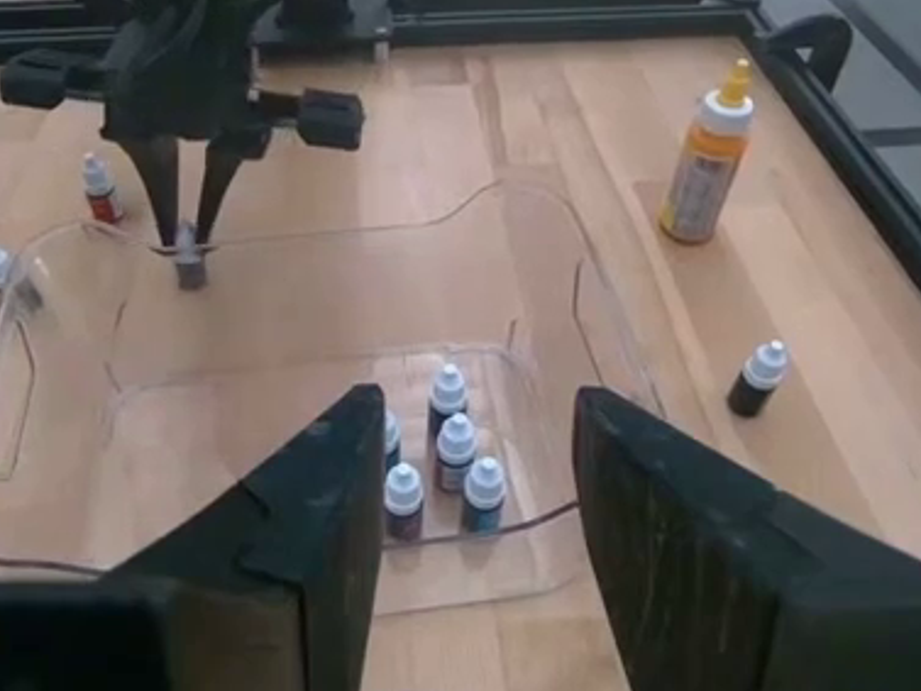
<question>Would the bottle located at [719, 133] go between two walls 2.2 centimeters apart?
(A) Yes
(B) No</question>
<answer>(B)</answer>
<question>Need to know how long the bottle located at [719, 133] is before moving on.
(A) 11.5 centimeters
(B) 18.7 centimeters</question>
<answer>(A)</answer>
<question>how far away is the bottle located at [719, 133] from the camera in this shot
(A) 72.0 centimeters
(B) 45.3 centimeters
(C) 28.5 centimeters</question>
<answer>(B)</answer>
